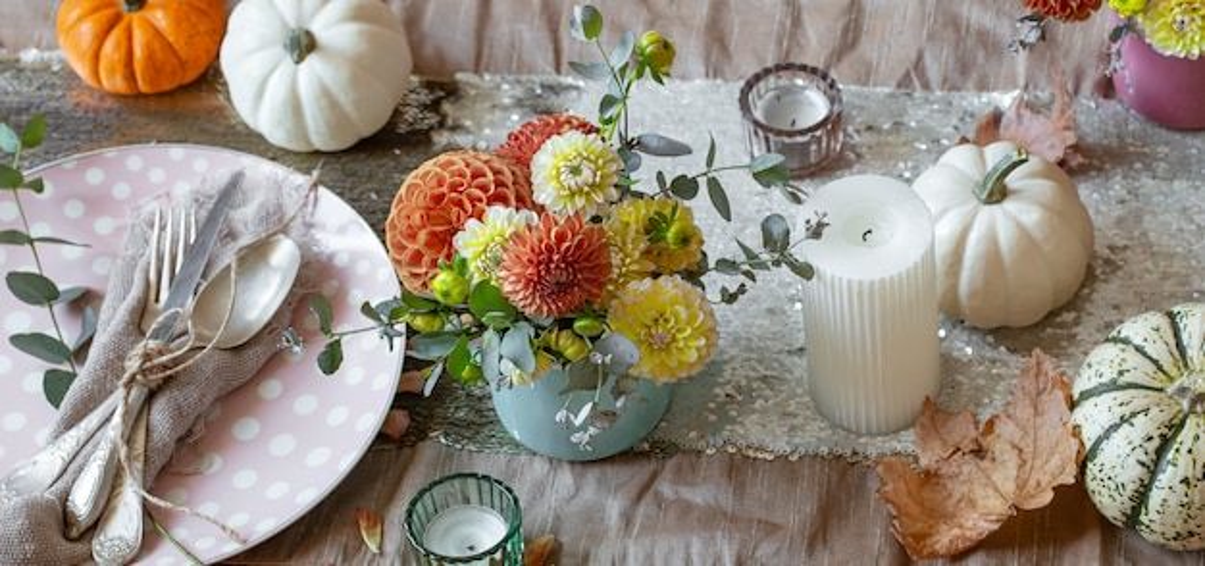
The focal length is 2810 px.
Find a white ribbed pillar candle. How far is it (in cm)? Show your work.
Location: (871, 305)
Edge pixels: (871, 176), (872, 434)
Apparent span = √((872 − 871)² + (434 − 176)²) = 258 px
Physical span ≈ 14.2 cm
Depth = focal length × physical span ÷ apparent span = 2810 × 14.2 ÷ 258 = 154.7 cm
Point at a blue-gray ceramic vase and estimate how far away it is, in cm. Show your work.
Location: (555, 439)
Edge pixels: (495, 411), (661, 416)
Apparent span = √((661 − 495)² + (416 − 411)²) = 166 px
Physical span ≈ 9.3 cm
Depth = focal length × physical span ÷ apparent span = 2810 × 9.3 ÷ 166 = 157.4 cm
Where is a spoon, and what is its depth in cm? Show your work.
Location: (205, 326)
Edge pixels: (74, 534), (282, 237)
Apparent span = √((282 − 74)² + (534 − 237)²) = 363 px
Physical span ≈ 21.0 cm
Depth = focal length × physical span ÷ apparent span = 2810 × 21.0 ÷ 363 = 162.6 cm
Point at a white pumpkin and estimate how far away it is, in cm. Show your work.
Location: (1005, 233)
Edge pixels: (973, 145), (1036, 320)
Apparent span = √((1036 − 973)² + (320 − 145)²) = 186 px
Physical span ≈ 10.7 cm
Depth = focal length × physical span ÷ apparent span = 2810 × 10.7 ÷ 186 = 161.7 cm
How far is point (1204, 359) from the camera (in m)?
1.488
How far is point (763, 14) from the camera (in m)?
1.824
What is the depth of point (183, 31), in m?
1.810
